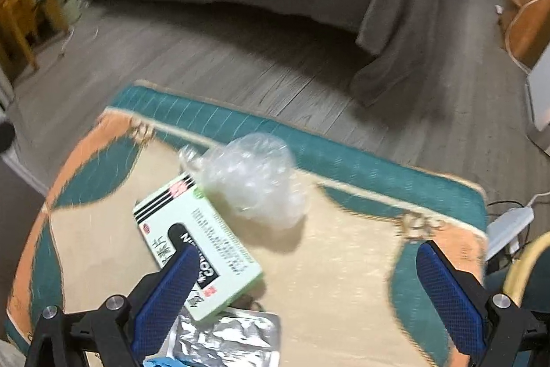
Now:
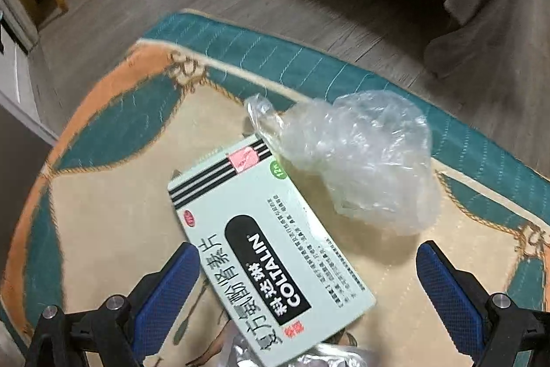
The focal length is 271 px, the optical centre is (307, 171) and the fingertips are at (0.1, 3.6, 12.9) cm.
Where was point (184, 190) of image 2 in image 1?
[143, 212]
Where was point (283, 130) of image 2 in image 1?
[203, 168]
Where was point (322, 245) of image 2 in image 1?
[225, 236]
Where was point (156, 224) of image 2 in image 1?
[128, 236]
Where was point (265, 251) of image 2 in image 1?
[191, 243]
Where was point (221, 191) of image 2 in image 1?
[165, 209]
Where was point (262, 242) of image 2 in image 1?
[189, 238]
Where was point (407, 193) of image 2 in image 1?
[275, 198]
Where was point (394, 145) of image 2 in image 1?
[264, 167]
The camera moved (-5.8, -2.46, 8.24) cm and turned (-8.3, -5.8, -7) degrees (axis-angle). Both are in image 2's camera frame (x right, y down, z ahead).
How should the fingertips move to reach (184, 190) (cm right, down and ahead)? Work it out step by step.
In image 1: (143, 212)
Lens distortion: too large to triangulate
Depth by eye ≈ 15.3 cm
Right of the camera ≈ -7.5 cm
Down from the camera ≈ 1.2 cm
Offset = (right, down, depth) − fingertips = (-7.5, 1.2, 15.3) − (0.1, 3.6, 12.9) = (-7.6, -2.4, 2.4) cm
Would the fingertips close on that exact spot? no
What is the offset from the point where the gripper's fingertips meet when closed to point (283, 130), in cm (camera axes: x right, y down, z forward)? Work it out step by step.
In image 1: (203, 168)
Lens distortion: too large to triangulate
Depth by eye ≈ 16.9 cm
Right of the camera = (x − centre x) × depth / focal length = (283 − 307) × 16.9 / 271 = -1.5 cm
Down from the camera = (y − centre y) × depth / focal length = (130 − 171) × 16.9 / 271 = -2.6 cm
Offset = (right, down, depth) − fingertips = (-1.5, -2.6, 16.9) − (0.1, 3.6, 12.9) = (-1.6, -6.2, 4.0) cm
Would the fingertips close on that exact spot? no
